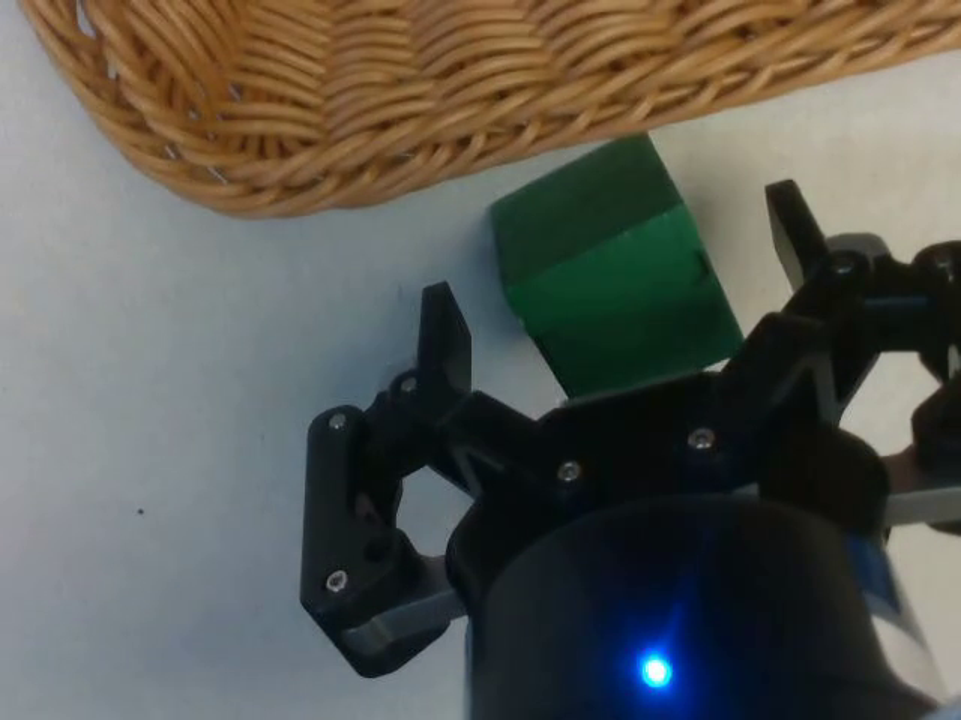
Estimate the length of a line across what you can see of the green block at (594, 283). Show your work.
Actual size ≈ 4.7 cm
Edge pixels: (518, 319), (698, 236)
Size in pixels = √((698 − 518)² + (319 − 236)²) = 198 px
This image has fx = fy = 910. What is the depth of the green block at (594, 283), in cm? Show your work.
Depth = focal length × actual size / size in pixels = 910 × 4.7 / 198 = 21.6 cm
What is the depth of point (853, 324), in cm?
17.3
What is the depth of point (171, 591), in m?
0.358
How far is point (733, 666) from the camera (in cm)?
10.0
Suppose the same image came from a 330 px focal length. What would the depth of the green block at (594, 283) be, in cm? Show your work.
Depth = focal length × actual size / size in pixels = 330 × 4.7 / 198 = 7.8 cm
